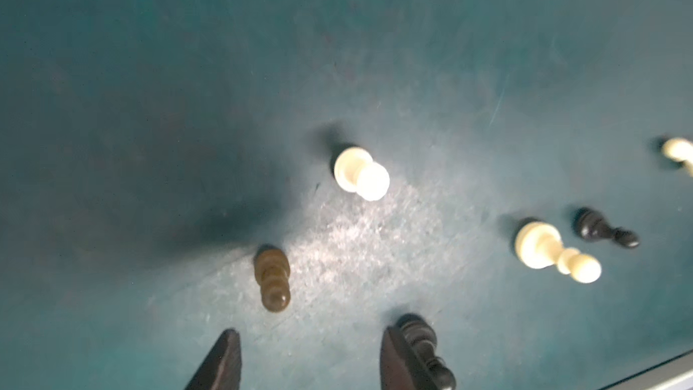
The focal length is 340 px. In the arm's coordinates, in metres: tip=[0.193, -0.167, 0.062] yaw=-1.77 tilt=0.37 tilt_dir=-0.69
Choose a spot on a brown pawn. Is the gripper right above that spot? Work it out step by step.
Brown pawn: at (271, 263)
Where the gripper would land: (294, 298)
Gap right in the picture ≈ -0.007 m
Gap up in the picture ≈ 0.007 m
Picture right, in the arm's axes = (cos(yaw), sin(yaw)) = (cos(-1.77), sin(-1.77)) = (-0.198, -0.980)
Picture up, in the arm's axes = (-sin(yaw), cos(yaw)) = (0.980, -0.198)
Move = gap right * picture right + gap up * picture up = -0.007 * (-0.198, -0.980) + 0.007 * (0.980, -0.198) = (0.008, 0.005) m
Goal = tip + move = (0.193, -0.167) + (0.008, 0.005) = (0.201, -0.162) m
Length of the move = sqrt(0.008^2 + 0.005^2) = 0.009 m
Lined up (within 0.02 m)? 0.009 < 0.02, so yes
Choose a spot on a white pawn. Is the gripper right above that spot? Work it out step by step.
White pawn: at (538, 242)
Where the gripper would land: (294, 298)
Gap right in the picture ≈ 0.118 m
Gap up in the picture ≈ 0.006 m
Picture right, in the arm's axes = (cos(yaw), sin(yaw)) = (cos(-1.77), sin(-1.77)) = (-0.198, -0.980)
Picture up, in the arm's axes = (-sin(yaw), cos(yaw)) = (0.980, -0.198)
Move = gap right * picture right + gap up * picture up = 0.118 * (-0.198, -0.980) + 0.006 * (0.980, -0.198) = (-0.017, -0.117) m
Goal = tip + move = (0.193, -0.167) + (-0.017, -0.117) = (0.176, -0.284) m
Length of the move = sqrt((-0.017)^2 + (-0.117)^2) = 0.118 m
Lined up (within 0.02 m)? 0.118 >= 0.02, so no
